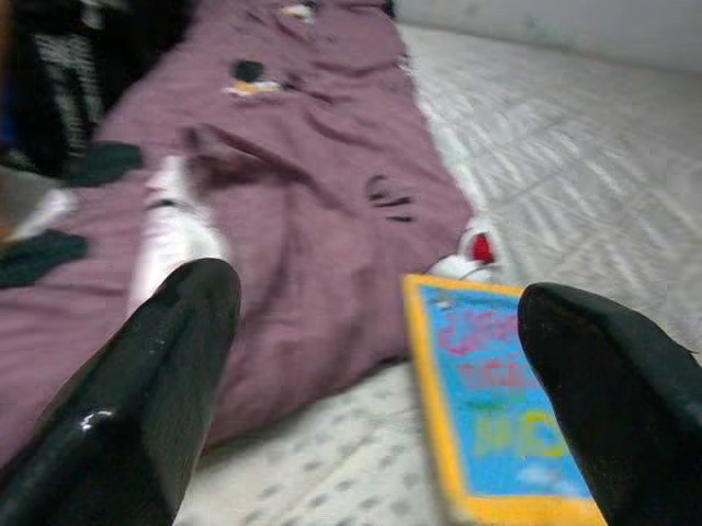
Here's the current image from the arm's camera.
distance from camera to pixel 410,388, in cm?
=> It's about 30.2 cm away.
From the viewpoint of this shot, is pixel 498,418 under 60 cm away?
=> yes
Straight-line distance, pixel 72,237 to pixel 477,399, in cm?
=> Estimated: 32.0 cm.
